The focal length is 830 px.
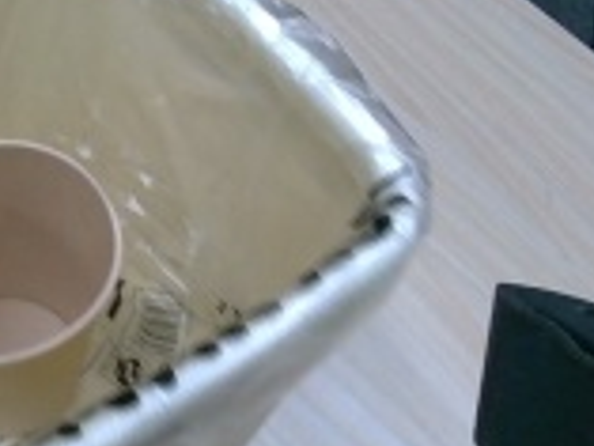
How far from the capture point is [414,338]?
0.335m

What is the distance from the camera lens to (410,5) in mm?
455

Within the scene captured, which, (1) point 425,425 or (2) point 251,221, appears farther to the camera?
(1) point 425,425

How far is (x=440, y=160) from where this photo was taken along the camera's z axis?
0.394m

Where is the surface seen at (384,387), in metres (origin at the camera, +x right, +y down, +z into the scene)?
(0.031, 0.062, 0.319)

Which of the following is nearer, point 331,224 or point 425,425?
point 331,224

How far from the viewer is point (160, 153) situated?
25.7cm

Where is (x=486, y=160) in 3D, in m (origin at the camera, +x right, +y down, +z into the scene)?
(0.082, -0.028, 0.400)

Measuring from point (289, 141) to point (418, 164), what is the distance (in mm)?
37

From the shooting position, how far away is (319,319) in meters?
0.157

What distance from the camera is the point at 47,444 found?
4.96 inches

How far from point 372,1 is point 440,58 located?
0.048 m

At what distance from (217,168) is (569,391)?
0.164 m

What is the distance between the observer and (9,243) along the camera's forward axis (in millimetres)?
260

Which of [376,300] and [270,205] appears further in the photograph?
[270,205]

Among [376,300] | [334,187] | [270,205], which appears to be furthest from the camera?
[270,205]

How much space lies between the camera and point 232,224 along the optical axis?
0.247m

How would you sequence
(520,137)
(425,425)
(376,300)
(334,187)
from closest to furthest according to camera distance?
(376,300), (334,187), (425,425), (520,137)

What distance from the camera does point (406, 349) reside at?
0.332 meters

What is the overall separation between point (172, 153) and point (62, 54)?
5.1 cm

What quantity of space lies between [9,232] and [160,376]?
0.450 feet

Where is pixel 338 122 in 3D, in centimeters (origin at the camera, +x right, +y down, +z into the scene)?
(0.8, -2.2, 18.9)

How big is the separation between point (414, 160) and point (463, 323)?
0.579 ft
